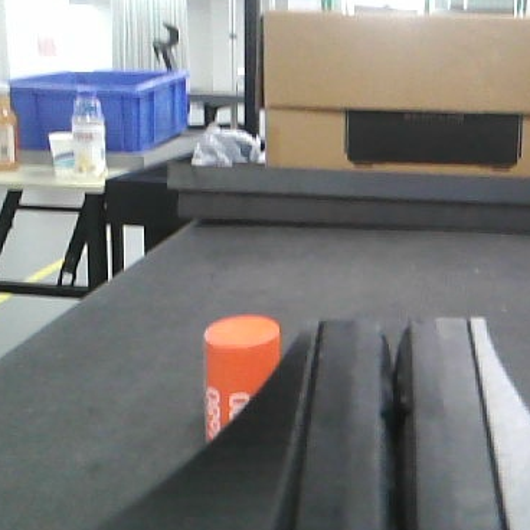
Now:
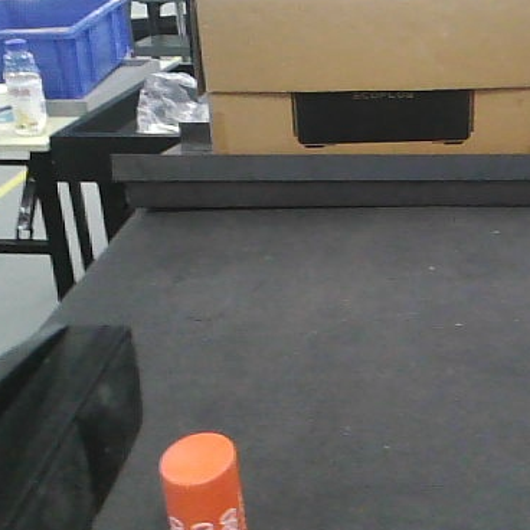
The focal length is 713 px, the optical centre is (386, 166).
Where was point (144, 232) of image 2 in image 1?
[193, 237]
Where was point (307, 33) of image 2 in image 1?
[363, 53]
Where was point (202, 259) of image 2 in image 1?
[247, 256]
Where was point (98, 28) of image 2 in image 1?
[162, 95]
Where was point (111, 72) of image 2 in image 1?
[169, 140]
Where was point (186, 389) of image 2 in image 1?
hidden
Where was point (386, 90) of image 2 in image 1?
[436, 111]
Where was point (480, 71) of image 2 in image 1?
[529, 94]
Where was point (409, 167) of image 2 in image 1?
[456, 188]
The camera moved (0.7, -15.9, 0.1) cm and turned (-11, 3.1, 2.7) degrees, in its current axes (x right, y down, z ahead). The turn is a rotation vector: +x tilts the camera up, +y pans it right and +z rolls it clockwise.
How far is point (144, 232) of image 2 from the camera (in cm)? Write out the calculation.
Match in image 1: (193, 237)
Lens distortion: small
Without the rotation = (193, 237) rotated by (11, -3.1, -2.7) degrees = (152, 110)
Disparity in y = 110 - 232 = -122 px
Pixels from centre = 110 - 166 = -56 px
Depth = (focal length * move down - pixels from centre * move ahead) / disparity = (713 * (-15.9) - (-56) * 0.1) / (-122) = (-11336.7 - (-5.6)) / (-122) = -11331.1 / (-122) = 92.9 cm
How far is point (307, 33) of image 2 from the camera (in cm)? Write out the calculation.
Match in image 1: (363, 53)
Lens distortion: small
Without the rotation = (363, 53) rotated by (11, -3.1, -2.7) degrees = (313, -92)
Disparity in y = -92 - 33 = -125 px
Pixels from centre = -92 - 166 = -258 px
Depth = (focal length * move down - pixels from centre * move ahead) / disparity = (713 * (-15.9) - (-258) * 0.1) / (-125) = (-11336.7 - (-25.8)) / (-125) = -11310.9 / (-125) = 90.5 cm
